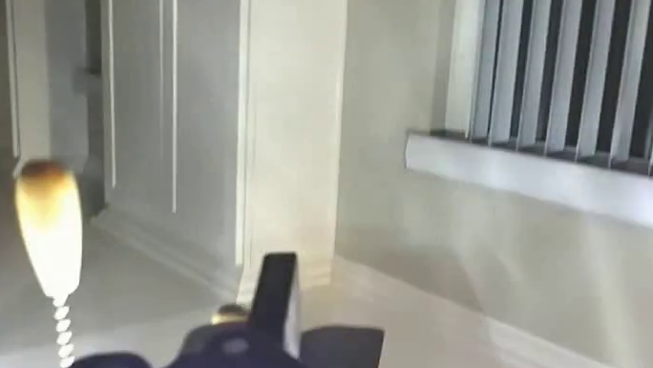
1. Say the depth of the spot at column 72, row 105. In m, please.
3.24 m
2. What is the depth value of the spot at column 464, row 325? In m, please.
1.67 m
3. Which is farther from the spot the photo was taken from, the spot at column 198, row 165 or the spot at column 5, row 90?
the spot at column 5, row 90
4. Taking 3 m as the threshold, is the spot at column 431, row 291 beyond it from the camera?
no
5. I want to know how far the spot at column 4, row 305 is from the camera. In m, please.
1.67 m
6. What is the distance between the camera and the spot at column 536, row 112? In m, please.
1.53 m
